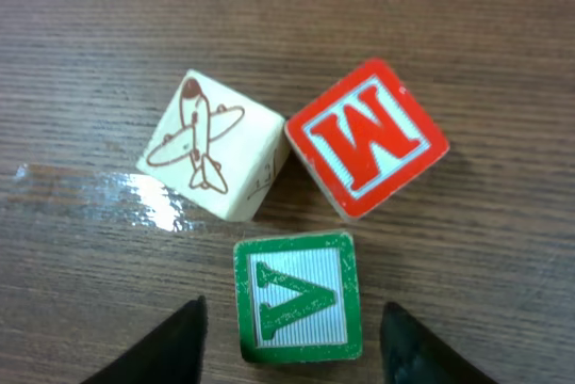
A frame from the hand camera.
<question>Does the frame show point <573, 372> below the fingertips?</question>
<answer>yes</answer>
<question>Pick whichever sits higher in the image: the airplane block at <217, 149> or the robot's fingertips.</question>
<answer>the airplane block at <217, 149></answer>
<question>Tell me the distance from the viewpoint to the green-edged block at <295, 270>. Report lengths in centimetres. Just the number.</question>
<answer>8</answer>
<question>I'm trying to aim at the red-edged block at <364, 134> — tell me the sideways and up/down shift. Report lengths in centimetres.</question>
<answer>2 right / 5 up</answer>
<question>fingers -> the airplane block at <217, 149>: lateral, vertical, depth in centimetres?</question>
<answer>2 left / 4 up / 1 forward</answer>
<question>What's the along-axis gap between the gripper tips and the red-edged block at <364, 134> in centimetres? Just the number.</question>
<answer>1</answer>
